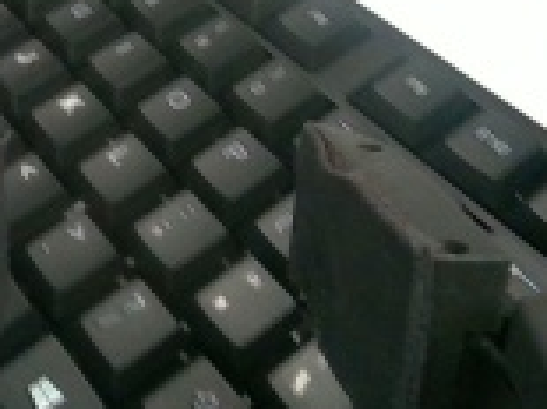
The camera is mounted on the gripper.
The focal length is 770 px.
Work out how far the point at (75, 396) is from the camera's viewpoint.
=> 131 millimetres
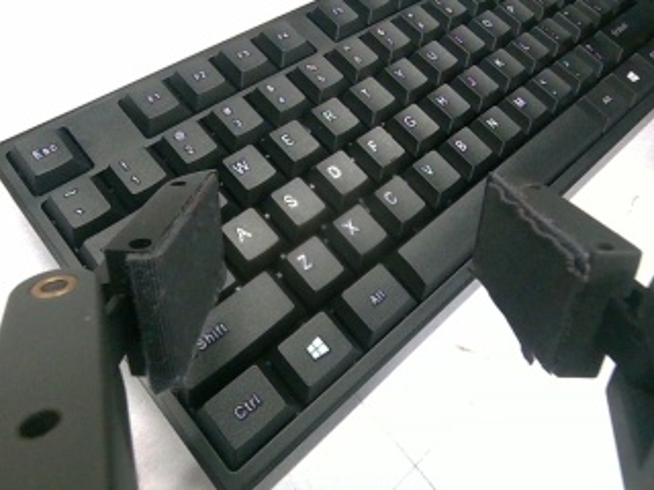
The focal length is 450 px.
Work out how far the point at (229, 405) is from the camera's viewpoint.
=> 112 millimetres
